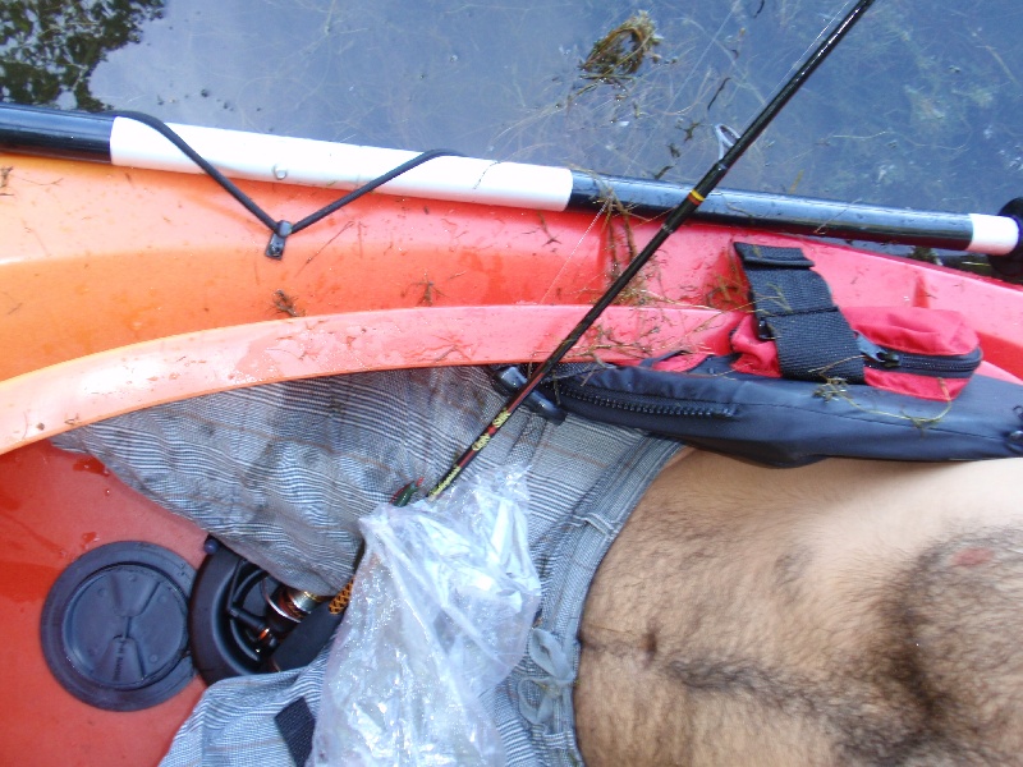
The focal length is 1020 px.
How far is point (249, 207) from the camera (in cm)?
77.7
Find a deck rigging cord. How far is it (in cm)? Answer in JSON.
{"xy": [251, 203], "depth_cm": 77.7}
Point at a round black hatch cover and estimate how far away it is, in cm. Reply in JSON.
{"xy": [120, 625], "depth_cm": 96.2}
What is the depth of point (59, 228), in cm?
75.3
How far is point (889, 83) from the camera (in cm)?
103.5
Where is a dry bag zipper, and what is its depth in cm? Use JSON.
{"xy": [645, 403], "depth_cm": 77.7}
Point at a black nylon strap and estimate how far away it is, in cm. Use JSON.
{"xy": [799, 316], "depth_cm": 80.3}
